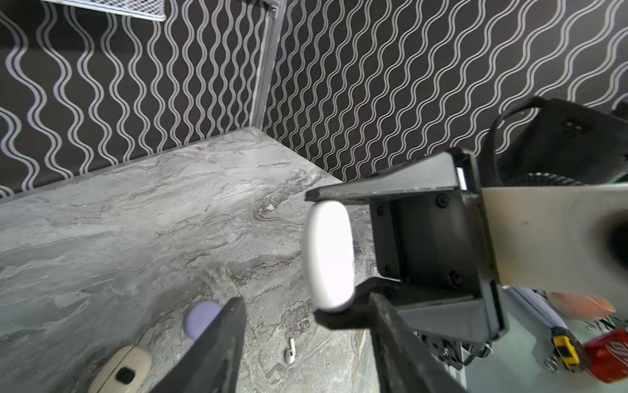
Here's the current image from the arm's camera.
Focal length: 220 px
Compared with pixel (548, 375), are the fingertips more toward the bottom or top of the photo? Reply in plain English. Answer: The fingertips are closer to the top edge than pixel (548, 375).
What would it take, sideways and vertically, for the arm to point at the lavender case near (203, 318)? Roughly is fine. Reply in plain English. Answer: The in-plane displacement between the gripper axis and the lavender case near (203, 318) amounts to 6 inches left and 9 inches down.
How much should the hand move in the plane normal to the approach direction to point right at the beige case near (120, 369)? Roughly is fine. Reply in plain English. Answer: The alignment correction needed for the beige case near (120, 369) in gripper coordinates is 8 inches left and 8 inches down.
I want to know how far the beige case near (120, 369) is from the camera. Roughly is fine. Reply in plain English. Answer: From the look of it, the beige case near (120, 369) is 10 inches from the camera.
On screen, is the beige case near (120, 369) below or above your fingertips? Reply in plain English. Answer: The beige case near (120, 369) appears below the fingertips in the picture.
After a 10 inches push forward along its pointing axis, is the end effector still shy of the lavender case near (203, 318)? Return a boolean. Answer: False
